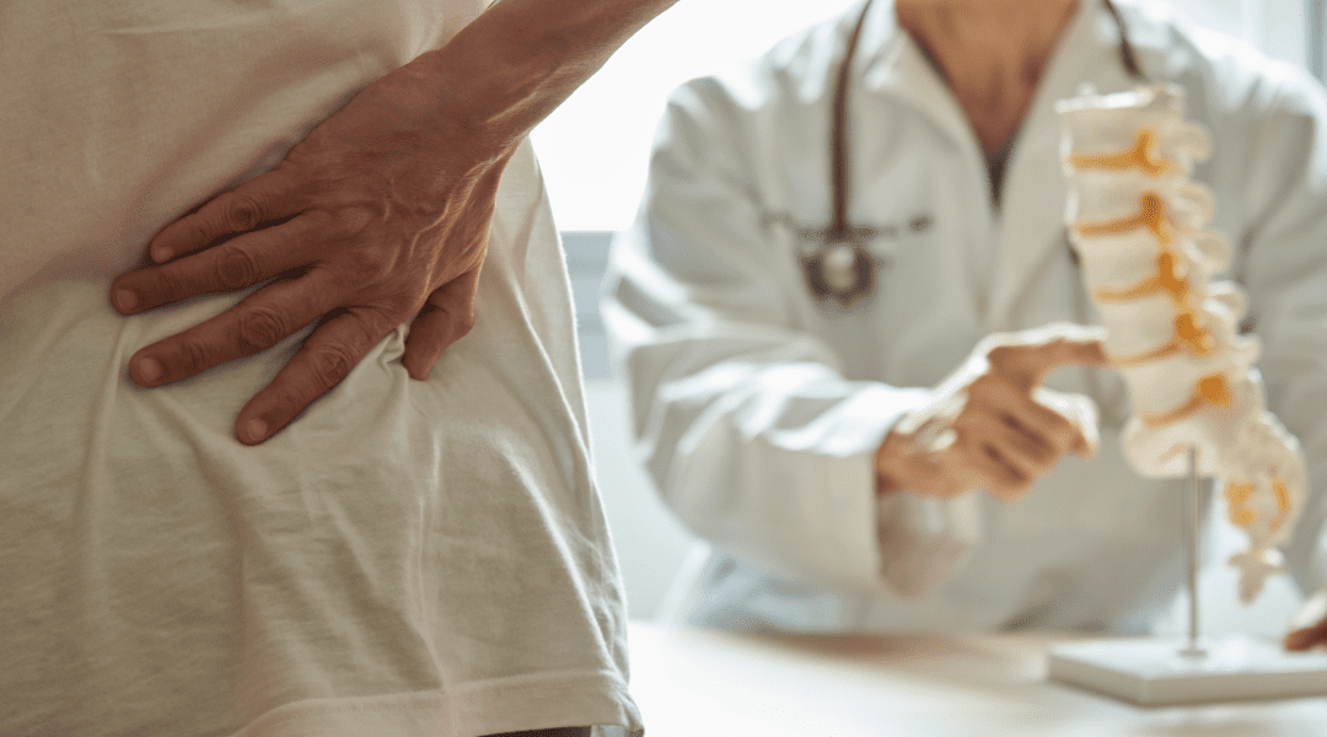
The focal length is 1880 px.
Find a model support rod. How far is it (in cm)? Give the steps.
Location: (1193, 549)
Endpoints: (1191, 446), (1193, 655)
Size in pixels = sqrt((1193 - 1191)^2 + (655 - 446)^2) = 209 px
Actual size ≈ 12.6 cm
Depth = focal length * actual size / size in pixels = 1880 * 12.6 / 209 = 113.3 cm
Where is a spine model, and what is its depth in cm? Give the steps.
Location: (1176, 312)
Endpoints: (1100, 97), (1260, 590)
Size in pixels = sqrt((1260 - 1100)^2 + (590 - 97)^2) = 518 px
Actual size ≈ 29.9 cm
Depth = focal length * actual size / size in pixels = 1880 * 29.9 / 518 = 108.5 cm
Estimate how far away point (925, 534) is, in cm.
134.8
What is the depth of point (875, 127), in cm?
163.8
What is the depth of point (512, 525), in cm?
75.4
